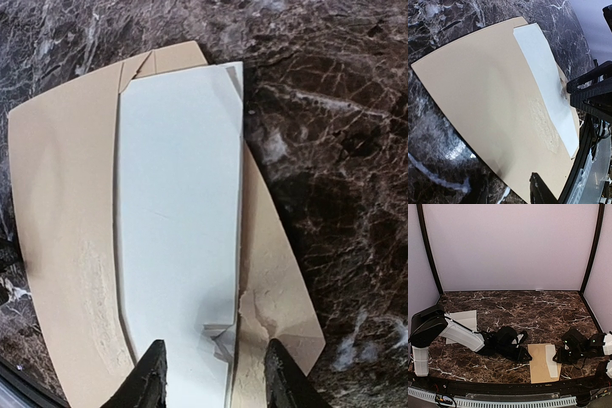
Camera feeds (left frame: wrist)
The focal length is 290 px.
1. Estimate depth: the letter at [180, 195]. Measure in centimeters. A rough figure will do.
10cm
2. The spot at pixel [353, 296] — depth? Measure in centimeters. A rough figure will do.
8cm
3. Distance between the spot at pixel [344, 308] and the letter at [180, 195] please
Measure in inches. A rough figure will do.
3in
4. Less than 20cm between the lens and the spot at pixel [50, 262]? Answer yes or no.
yes
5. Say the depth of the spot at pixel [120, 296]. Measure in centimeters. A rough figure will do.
12cm
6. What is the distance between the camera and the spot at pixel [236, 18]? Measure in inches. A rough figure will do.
3in
